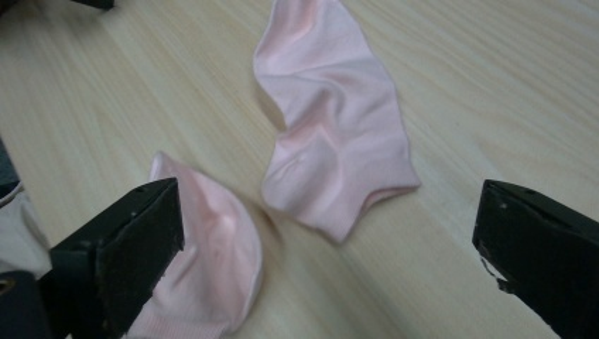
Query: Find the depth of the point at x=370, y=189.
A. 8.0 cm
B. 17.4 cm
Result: B.
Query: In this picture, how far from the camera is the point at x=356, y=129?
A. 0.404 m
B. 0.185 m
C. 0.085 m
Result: B.
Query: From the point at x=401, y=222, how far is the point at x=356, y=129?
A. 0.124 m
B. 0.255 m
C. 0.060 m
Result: C.
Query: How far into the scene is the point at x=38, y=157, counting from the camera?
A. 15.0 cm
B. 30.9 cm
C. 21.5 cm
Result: C.
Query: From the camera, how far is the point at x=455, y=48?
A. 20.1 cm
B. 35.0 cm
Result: A.
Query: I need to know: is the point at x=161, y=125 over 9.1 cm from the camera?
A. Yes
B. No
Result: A.
